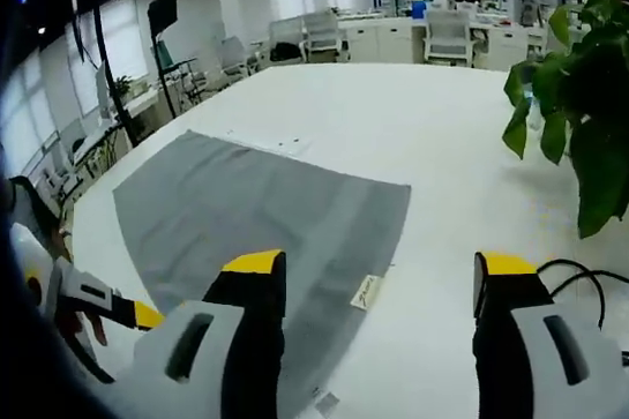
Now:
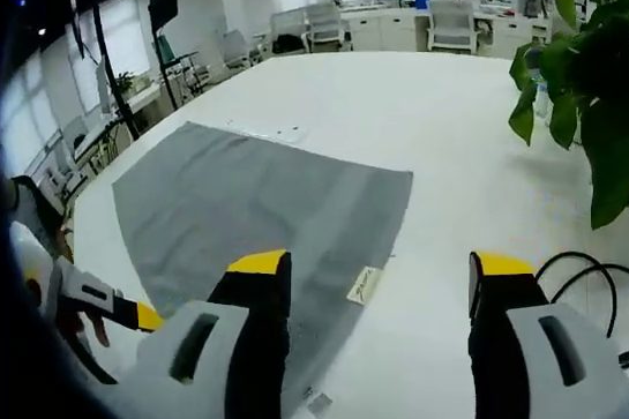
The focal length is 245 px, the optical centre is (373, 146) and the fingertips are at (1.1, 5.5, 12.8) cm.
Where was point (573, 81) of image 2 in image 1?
[564, 99]
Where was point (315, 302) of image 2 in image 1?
[321, 308]
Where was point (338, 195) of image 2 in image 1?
[340, 207]
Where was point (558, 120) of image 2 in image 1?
[548, 139]
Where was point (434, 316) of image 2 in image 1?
[434, 321]
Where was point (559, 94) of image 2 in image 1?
[551, 111]
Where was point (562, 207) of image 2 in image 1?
[556, 217]
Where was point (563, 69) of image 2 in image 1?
[556, 87]
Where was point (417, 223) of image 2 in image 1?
[416, 234]
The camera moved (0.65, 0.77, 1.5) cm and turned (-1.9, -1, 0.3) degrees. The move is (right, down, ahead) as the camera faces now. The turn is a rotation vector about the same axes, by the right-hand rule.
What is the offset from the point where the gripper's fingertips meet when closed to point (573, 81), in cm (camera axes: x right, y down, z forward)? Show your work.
Match in image 1: (564, 99)
Lens distortion: too large to triangulate
Depth by eye ≈ 18.0 cm
Right of the camera ≈ 20.3 cm
Down from the camera ≈ -6.7 cm
From the fingertips = (right, down, depth) − fingertips = (20.3, -6.7, 18.0) − (1.1, 5.5, 12.8) = (19.2, -12.2, 5.2) cm
Between the fingers? no
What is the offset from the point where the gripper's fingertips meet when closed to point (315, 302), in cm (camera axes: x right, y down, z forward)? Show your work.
Match in image 1: (321, 308)
Lens distortion: significant, but it mostly cancels in the depth
Corrected for the turn = (321, 308) rotated by (1.9, 1, -0.3) degrees = (327, 296)
Parallax in x = 327 − 315 = 12 px
Pixels from centre = 327 − 373 = -46 px
Depth = (focal length × move right − pixels from centre × move ahead) / parallax = (245 × 0.65 − (-46) × 1.5) / 12 = (159.25 − (-69)) / 12 = 228.25 / 12 = 19.0 cm
Right of the camera ≈ -5.4 cm
Down from the camera ≈ 14.6 cm
From the fingertips = (right, down, depth) − fingertips = (-5.4, 14.6, 19.0) − (1.1, 5.5, 12.8) = (-6.5, 9.1, 6.2) cm
Between the fingers? no
